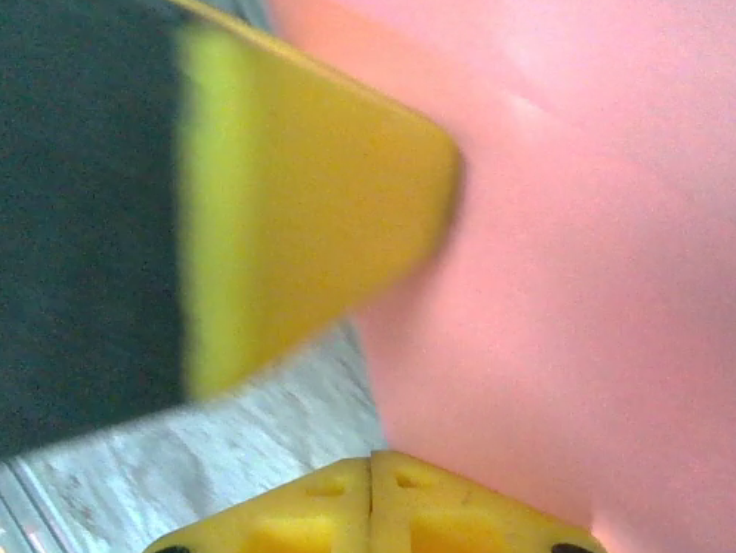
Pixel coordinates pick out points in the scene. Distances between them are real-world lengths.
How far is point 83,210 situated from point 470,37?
5.0 cm

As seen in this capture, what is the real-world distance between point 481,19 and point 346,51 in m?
0.022

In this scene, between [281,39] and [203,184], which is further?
[281,39]

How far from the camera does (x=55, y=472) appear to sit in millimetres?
201

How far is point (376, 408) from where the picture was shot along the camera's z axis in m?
0.095

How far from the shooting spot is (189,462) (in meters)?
0.138

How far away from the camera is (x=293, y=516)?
7.2cm

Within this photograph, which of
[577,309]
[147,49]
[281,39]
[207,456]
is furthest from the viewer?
[207,456]

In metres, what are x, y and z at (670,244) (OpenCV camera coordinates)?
(0.032, -0.003, 0.062)

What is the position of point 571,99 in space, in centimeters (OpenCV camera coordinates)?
(2.3, -2.0, 6.5)

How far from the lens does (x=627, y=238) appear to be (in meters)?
0.064

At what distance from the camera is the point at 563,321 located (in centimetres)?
7.1

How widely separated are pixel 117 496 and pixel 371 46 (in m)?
0.152

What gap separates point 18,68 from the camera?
4.2 centimetres

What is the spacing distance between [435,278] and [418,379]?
1.6cm

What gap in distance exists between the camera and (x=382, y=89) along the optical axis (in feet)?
0.265

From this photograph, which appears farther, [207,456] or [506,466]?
[207,456]
